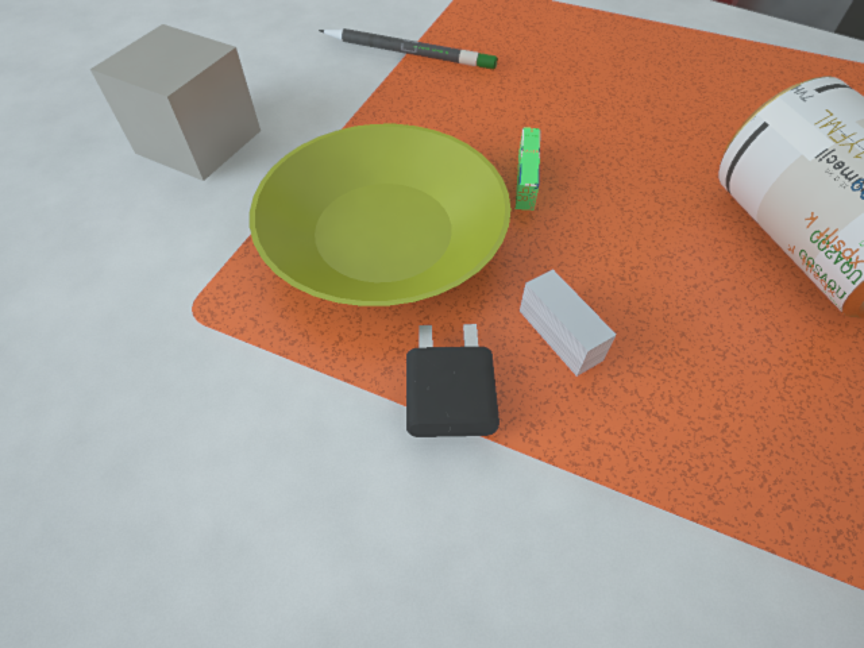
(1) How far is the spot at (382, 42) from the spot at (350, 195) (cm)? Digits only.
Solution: 17.2
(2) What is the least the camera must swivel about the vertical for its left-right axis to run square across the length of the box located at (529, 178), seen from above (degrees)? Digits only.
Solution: 7
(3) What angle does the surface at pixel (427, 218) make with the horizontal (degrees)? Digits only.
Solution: 0
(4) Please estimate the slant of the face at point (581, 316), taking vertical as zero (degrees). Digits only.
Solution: 90
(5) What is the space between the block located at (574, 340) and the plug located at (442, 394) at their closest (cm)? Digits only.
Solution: 2.9
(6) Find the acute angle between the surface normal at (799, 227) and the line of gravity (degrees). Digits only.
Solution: 89
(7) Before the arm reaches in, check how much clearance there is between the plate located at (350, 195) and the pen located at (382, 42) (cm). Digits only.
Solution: 11.7
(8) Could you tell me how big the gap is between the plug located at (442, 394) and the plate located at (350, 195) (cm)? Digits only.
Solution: 1.4
